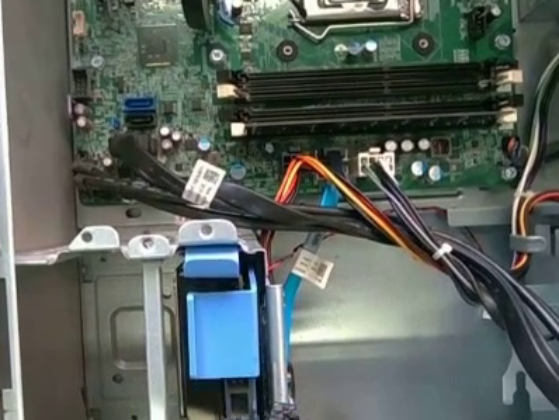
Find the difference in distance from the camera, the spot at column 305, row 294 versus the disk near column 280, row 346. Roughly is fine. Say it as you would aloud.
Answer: fifteen centimetres
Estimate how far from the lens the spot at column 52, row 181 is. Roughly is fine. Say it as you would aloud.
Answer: twenty-six centimetres
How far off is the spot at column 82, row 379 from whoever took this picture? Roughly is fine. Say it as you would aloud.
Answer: thirty centimetres
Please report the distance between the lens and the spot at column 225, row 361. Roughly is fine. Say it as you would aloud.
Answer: seventeen centimetres
